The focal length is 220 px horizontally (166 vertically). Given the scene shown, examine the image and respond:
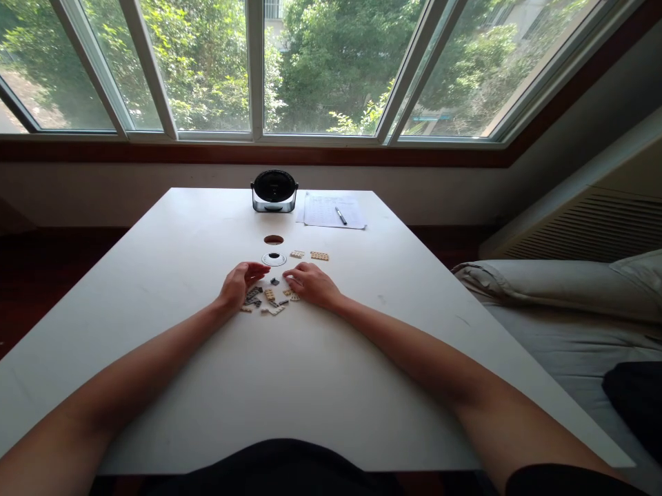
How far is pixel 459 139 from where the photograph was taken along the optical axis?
5.194 feet

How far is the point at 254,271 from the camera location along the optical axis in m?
0.457

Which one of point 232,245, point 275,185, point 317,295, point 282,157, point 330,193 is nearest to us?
point 317,295

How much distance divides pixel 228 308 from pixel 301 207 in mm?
590

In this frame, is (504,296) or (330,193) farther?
(504,296)

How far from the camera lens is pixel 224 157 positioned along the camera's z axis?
1.199 m

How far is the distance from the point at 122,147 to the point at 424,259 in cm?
165.4

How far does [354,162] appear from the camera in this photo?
149.9 cm

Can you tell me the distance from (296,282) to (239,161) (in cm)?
127.0

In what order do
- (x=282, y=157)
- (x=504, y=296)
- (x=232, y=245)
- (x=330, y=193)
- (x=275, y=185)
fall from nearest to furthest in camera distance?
(x=232, y=245) < (x=275, y=185) < (x=330, y=193) < (x=504, y=296) < (x=282, y=157)

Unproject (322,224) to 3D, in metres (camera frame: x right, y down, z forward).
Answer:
(-0.033, -0.105, 0.749)

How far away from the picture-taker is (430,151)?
1.549 metres

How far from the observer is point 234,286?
37.0cm

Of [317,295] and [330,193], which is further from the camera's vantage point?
[330,193]

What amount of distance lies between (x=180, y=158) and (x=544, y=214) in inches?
91.70

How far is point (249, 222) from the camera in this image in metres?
0.699

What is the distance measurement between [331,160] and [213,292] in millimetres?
1345

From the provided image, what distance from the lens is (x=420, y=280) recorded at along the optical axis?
0.613 metres

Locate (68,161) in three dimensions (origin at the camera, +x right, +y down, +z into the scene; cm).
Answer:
(-159.7, -72.2, 94.5)

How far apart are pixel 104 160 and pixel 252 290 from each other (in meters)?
1.593

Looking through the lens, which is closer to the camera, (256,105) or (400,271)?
(400,271)

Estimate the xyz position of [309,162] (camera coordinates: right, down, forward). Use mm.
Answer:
(-148, -748, 1416)

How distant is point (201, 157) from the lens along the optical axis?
1167mm
